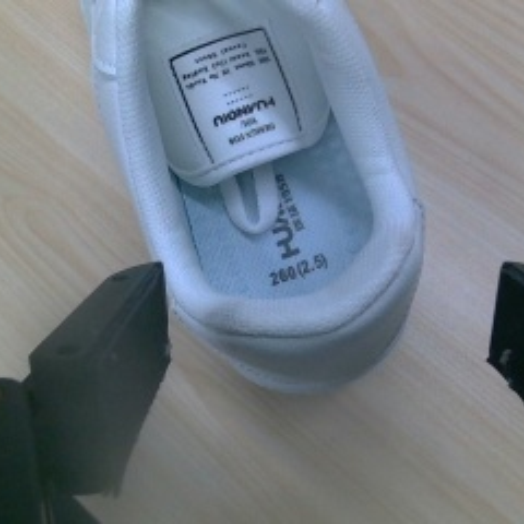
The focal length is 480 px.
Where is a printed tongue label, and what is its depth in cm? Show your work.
Pixel: (239, 99)
Endpoints: (216, 39), (256, 150)
Span in pixels = √((256 − 216)² + (150 − 39)²) = 118 px
Actual span ≈ 4.1 cm
Distance = focal length × actual span ÷ span in pixels = 480 × 4.1 ÷ 118 = 16.7 cm
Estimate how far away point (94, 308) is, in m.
0.081
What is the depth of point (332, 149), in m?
0.175
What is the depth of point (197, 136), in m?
0.159
